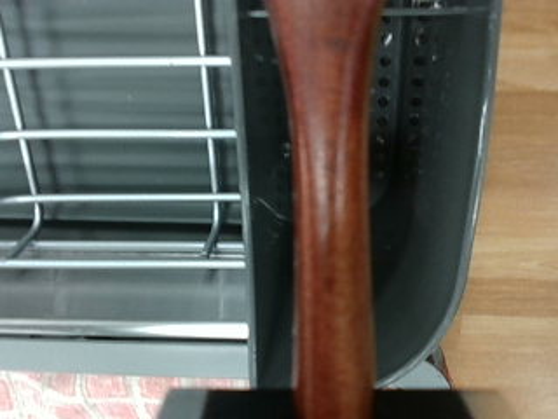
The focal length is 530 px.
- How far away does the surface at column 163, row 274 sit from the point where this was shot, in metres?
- 0.221 metres
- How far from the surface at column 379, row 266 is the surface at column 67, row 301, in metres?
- 0.118 metres
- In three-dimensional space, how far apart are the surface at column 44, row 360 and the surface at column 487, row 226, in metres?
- 0.226 metres
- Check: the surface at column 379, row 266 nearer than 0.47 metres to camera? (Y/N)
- Y
